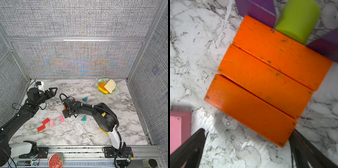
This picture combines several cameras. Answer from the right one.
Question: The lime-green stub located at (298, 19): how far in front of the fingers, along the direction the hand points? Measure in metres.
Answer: roughly 0.034 metres

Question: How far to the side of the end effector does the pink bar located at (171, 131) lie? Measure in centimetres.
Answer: 8.2 centimetres to the left

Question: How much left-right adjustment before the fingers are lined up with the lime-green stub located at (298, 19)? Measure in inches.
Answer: 1.7 inches to the right

